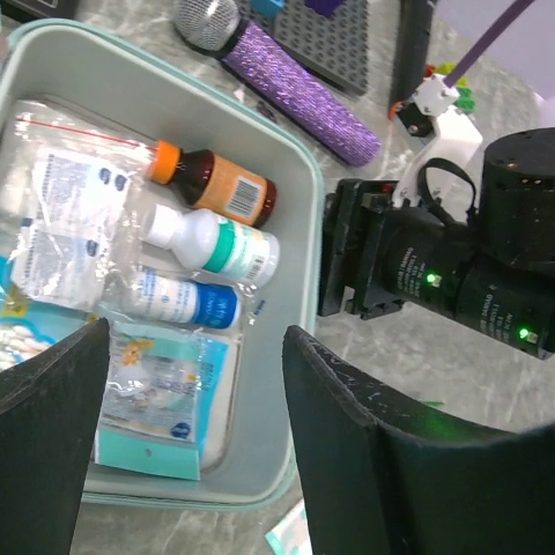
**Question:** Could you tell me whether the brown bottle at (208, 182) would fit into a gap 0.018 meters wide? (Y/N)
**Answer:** N.

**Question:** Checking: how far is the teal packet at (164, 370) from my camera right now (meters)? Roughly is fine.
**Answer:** 0.30 meters.

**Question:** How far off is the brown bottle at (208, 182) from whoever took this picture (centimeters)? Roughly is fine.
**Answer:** 33 centimeters.

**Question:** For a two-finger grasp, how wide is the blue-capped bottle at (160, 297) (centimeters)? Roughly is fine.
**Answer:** 3 centimeters.

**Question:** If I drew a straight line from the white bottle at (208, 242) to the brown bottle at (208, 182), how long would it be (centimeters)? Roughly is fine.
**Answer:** 5 centimeters.

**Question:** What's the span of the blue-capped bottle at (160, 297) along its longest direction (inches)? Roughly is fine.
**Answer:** 3 inches.

